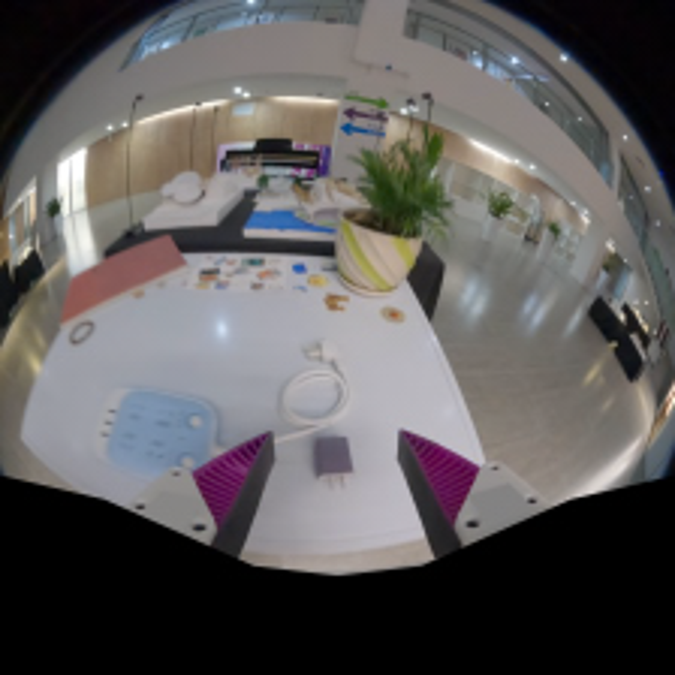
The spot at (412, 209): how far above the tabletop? Measured up from the tabletop, the spot at (412, 209) is at 207 mm.
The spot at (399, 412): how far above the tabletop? The spot at (399, 412) is 0 mm above the tabletop.
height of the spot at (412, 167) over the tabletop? Measured up from the tabletop, the spot at (412, 167) is at 282 mm.
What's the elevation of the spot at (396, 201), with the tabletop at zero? The spot at (396, 201) is 212 mm above the tabletop.
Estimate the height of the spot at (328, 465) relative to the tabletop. Measured up from the tabletop, the spot at (328, 465) is at 22 mm.
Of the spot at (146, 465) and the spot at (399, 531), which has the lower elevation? The one that's lower is the spot at (399, 531).
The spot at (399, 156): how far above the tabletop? Measured up from the tabletop, the spot at (399, 156) is at 296 mm.
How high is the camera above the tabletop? The camera is 299 mm above the tabletop.
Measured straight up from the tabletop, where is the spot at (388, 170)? The spot at (388, 170) is 265 mm above the tabletop.
